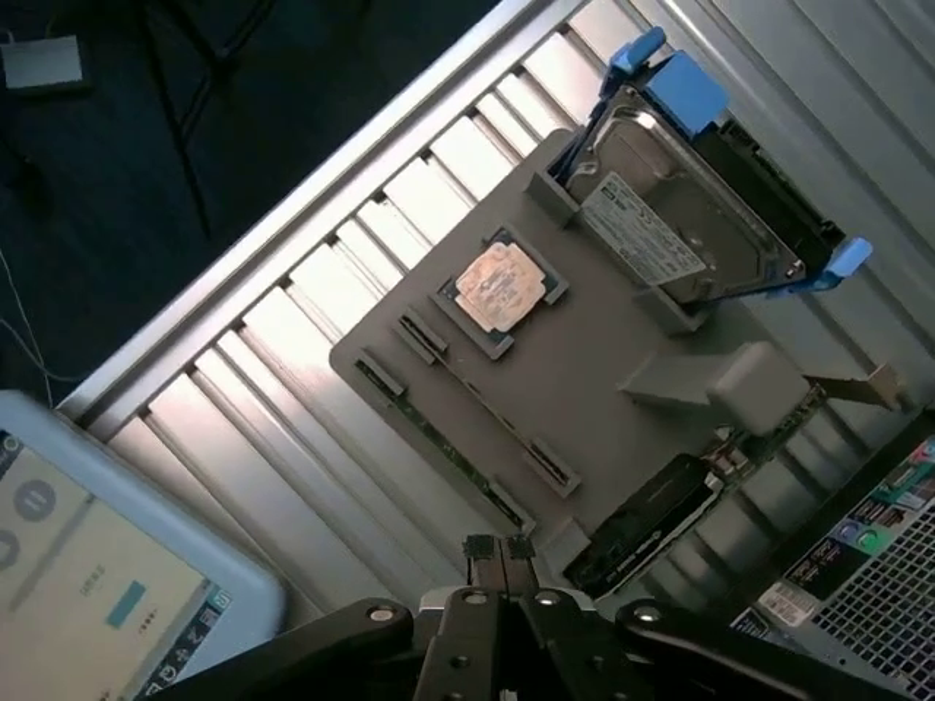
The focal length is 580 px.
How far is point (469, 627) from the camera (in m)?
0.093
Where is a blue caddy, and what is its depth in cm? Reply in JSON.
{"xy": [687, 219], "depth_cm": 24.3}
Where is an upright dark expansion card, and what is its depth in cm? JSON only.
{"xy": [656, 513], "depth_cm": 29.2}
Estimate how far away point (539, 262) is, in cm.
34.3
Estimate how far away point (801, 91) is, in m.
0.367
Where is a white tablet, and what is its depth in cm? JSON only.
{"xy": [88, 583], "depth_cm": 32.5}
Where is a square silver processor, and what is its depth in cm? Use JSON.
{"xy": [501, 286], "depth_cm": 34.1}
